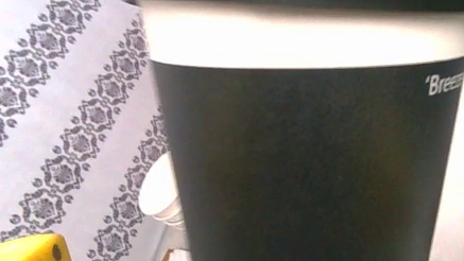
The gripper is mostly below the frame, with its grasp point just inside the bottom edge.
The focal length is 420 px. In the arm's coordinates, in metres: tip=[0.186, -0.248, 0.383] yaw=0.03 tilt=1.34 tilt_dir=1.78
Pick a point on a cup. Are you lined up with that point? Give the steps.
Cup: pixel (304, 167)
Going straight down, the gripper lands at: (277, 258)
Gap right in the picture ≈ 0.019 m
Gap up in the picture ≈ 0.006 m
Picture right, in the arm's axes = (cos(yaw), sin(yaw)) = (cos(0.03), sin(0.03)) = (1.000, 0.030)
Picture up, in the arm's axes = (-sin(yaw), cos(yaw)) = (-0.030, 1.000)
Move = gap right × picture right + gap up × picture up = 0.019 × (1.000, 0.030) + 0.006 × (-0.030, 1.000) = (0.019, 0.007) m
Goal = tip + move = (0.186, -0.248) + (0.019, 0.007) = (0.205, -0.241) m
Distance to move = √(0.019² + 0.007²) = 0.02025 m
Lined up (within 0.02 m)? 0.02025 ≥ 0.02, so no
